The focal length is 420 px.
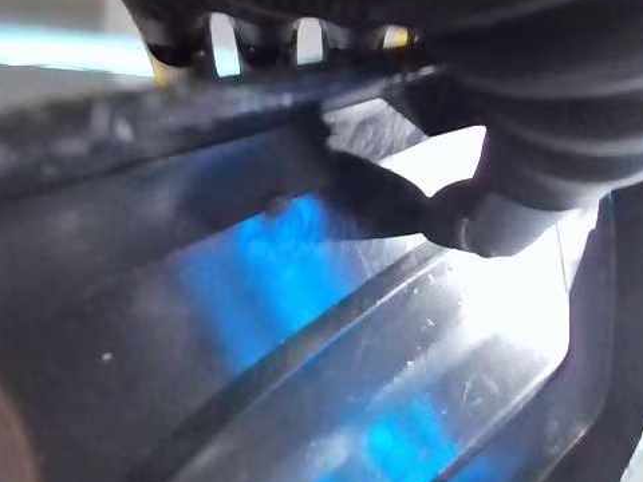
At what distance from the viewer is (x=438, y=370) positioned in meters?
0.145

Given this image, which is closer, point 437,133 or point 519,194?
point 519,194

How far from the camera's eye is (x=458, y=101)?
0.104 m

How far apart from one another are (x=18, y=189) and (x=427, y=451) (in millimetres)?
141

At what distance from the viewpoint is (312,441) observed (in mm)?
115

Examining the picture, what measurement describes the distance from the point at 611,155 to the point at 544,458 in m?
0.183

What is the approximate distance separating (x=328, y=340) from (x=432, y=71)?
0.226ft

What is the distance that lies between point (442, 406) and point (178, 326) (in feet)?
0.335

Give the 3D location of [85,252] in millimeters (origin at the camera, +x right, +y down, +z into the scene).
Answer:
(-47, 2, 82)

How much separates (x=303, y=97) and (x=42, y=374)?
0.076m

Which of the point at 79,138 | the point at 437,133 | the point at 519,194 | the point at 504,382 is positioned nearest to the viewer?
the point at 79,138

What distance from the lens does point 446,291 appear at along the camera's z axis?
13.8 centimetres

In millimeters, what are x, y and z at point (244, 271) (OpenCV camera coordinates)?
(-18, 7, 98)

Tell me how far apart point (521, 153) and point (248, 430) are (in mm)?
90

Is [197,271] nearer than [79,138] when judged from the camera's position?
No

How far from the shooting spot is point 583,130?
6.4 cm

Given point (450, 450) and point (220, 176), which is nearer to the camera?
point (220, 176)

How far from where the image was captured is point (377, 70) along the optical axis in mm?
94

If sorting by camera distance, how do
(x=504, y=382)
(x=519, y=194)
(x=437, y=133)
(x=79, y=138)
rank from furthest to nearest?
(x=504, y=382), (x=437, y=133), (x=519, y=194), (x=79, y=138)

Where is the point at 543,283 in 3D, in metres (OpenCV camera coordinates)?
(0.089, 0.017, 0.172)

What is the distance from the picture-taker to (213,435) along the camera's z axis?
10.2 cm

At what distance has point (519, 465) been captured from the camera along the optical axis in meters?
0.181

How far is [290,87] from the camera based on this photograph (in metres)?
0.084
